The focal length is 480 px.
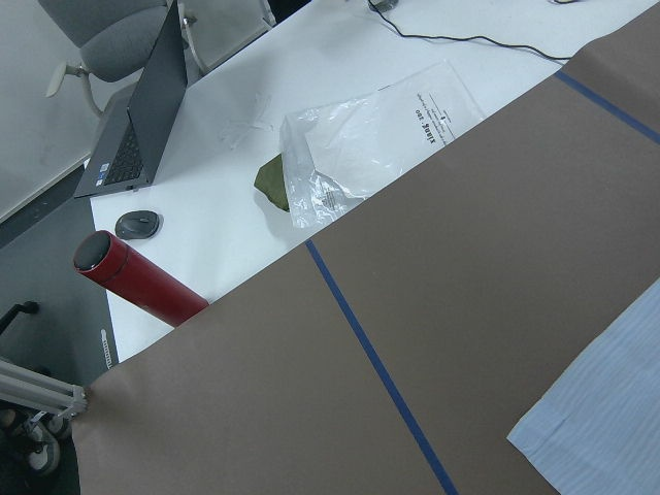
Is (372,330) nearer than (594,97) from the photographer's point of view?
Yes

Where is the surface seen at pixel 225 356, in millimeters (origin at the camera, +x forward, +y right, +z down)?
(608, -133, 134)

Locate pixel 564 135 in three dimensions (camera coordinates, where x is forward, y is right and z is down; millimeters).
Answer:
(584, 285, -140)

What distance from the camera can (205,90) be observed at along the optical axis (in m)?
1.128

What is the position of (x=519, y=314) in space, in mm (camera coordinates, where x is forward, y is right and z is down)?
(498, 196, 66)

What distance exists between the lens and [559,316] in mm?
482

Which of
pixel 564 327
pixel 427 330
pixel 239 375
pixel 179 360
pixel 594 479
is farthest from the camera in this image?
pixel 179 360

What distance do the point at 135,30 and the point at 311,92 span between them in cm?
127.5

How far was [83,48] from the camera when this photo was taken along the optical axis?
6.266ft

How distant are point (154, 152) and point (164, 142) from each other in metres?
0.053

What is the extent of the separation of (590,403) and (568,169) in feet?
0.881

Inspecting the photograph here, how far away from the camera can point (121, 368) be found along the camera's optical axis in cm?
66.0

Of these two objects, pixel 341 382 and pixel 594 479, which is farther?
pixel 341 382

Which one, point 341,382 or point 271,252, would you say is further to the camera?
point 271,252

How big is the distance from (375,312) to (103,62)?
1.862 meters

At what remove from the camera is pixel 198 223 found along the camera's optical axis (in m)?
0.910

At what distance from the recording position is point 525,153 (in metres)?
0.593

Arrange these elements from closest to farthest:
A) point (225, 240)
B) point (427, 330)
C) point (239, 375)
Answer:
point (427, 330) → point (239, 375) → point (225, 240)

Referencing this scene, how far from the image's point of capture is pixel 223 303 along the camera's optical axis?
2.135 feet

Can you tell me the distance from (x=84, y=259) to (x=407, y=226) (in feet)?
1.344

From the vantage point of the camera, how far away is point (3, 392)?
0.553m

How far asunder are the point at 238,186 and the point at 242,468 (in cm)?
54.2

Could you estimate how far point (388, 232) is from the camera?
0.610 meters
